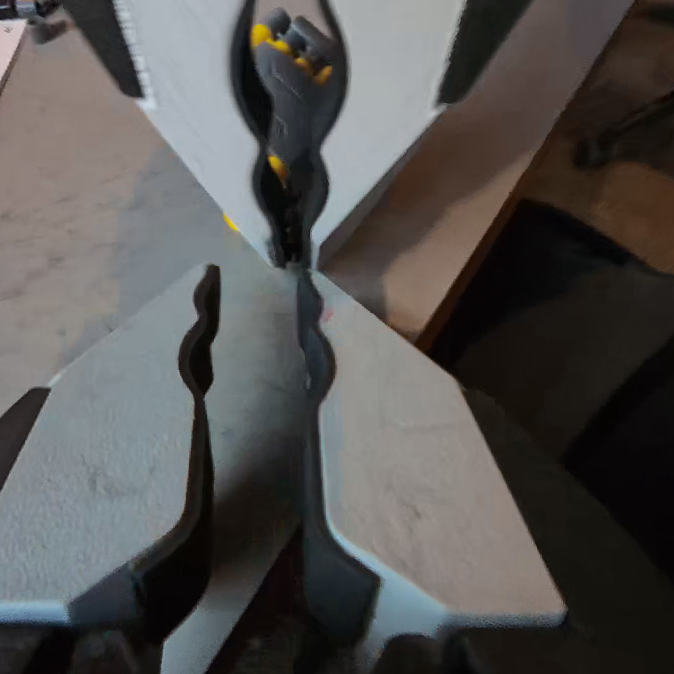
Prompt: Can you measure the point at (77, 472) to the point at (604, 150) in centimetres?
Response: 122.7 centimetres

Prompt: How far does the camera sit from the point at (316, 668) in centimetres?
Response: 12.8 centimetres

Prompt: For this image, is the point at (450, 401) less than 5 centimetres away from the camera?
Response: No

Prompt: Distance of the point at (77, 472) from the lens in centimetres?
Response: 7.6 centimetres

